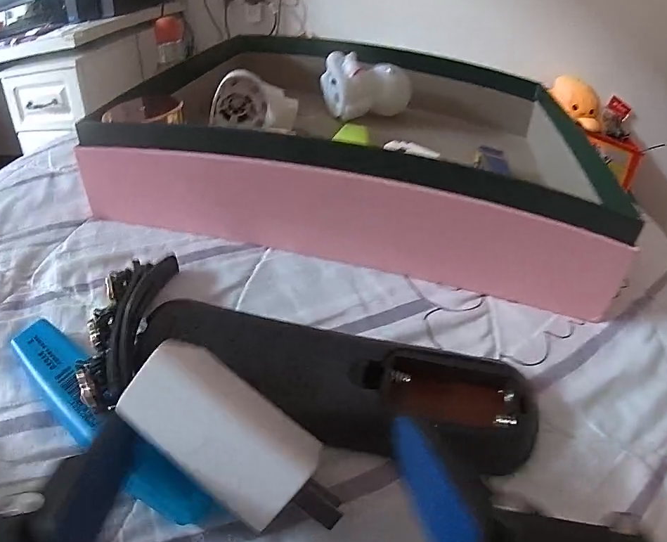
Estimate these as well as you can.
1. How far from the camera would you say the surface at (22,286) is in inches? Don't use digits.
Seven inches.
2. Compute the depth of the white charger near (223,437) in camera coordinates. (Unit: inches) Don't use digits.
Four inches.
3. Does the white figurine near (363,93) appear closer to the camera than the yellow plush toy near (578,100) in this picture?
Yep.
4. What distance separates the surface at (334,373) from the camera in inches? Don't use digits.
Six inches.
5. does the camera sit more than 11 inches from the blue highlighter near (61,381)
Nope.
